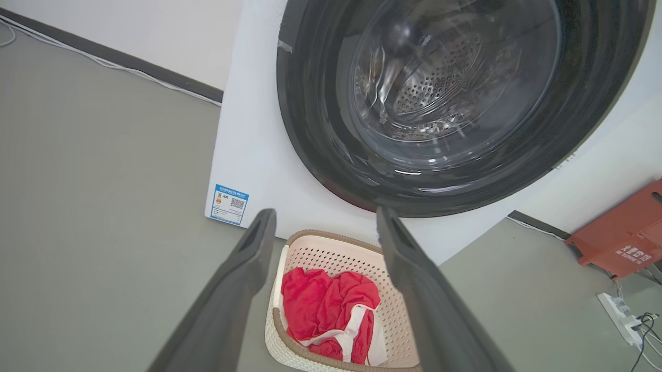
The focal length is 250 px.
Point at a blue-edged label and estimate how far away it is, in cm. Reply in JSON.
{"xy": [230, 199], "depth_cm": 55.0}
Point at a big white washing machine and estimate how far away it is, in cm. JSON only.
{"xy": [410, 105], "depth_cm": 43.5}
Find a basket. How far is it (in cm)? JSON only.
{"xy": [316, 249], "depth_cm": 51.8}
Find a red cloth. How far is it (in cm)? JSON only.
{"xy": [320, 297], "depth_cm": 50.8}
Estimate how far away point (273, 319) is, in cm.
36.0
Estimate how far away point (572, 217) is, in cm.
114.1
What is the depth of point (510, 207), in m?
0.515
